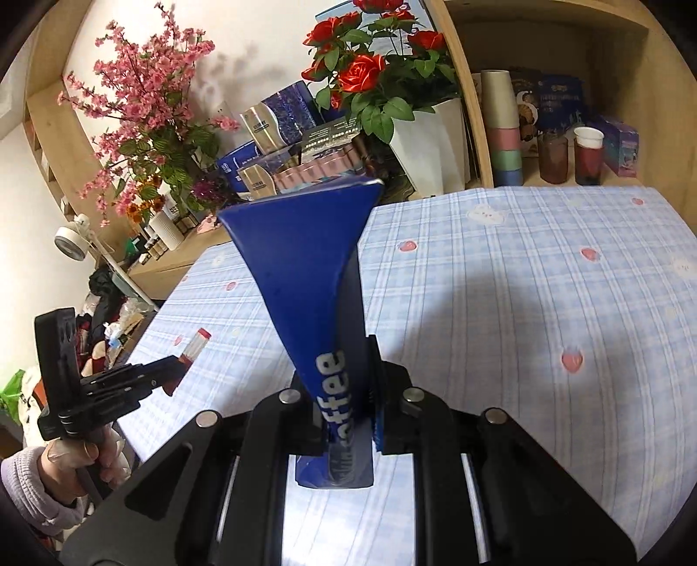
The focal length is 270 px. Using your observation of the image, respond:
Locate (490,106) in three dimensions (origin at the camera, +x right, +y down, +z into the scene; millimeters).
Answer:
(239, -292, 337)

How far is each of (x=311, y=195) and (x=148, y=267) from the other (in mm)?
1558

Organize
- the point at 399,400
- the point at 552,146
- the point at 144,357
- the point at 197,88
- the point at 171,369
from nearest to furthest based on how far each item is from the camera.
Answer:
the point at 399,400
the point at 171,369
the point at 552,146
the point at 144,357
the point at 197,88

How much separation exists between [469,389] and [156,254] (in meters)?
1.482

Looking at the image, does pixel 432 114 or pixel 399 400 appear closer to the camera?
pixel 399 400

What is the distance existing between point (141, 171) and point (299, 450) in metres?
0.996

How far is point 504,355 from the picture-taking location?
0.217 m

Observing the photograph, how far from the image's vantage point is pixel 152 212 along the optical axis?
0.946 metres

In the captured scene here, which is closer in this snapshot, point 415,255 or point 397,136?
point 415,255

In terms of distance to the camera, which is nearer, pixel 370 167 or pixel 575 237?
pixel 575 237

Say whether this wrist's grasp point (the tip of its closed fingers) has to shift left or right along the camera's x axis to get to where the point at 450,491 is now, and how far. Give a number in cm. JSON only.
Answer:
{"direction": "right", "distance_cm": 2.1}

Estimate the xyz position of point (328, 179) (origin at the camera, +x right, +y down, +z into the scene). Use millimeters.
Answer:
(-41, -200, 512)

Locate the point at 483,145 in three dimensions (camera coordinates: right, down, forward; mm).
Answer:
(219, -218, 360)

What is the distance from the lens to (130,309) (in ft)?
3.481

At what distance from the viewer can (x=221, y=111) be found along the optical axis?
0.807 meters

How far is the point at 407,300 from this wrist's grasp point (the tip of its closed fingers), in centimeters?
19.9

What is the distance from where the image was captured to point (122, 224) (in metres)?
1.427

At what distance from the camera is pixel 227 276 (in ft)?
1.802

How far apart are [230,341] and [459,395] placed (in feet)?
1.103

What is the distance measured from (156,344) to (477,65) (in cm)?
102.9

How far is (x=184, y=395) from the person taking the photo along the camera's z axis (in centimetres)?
33.3

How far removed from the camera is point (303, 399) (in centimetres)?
7.8

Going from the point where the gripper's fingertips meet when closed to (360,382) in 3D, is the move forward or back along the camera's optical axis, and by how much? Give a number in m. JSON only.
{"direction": "back", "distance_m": 0.046}

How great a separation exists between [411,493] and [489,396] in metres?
0.107

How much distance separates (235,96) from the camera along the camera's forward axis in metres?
0.751

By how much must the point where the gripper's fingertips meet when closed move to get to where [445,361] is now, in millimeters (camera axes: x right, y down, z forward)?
(92, 43, 112)

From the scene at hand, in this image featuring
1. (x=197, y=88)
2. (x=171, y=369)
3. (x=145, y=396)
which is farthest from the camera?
(x=197, y=88)
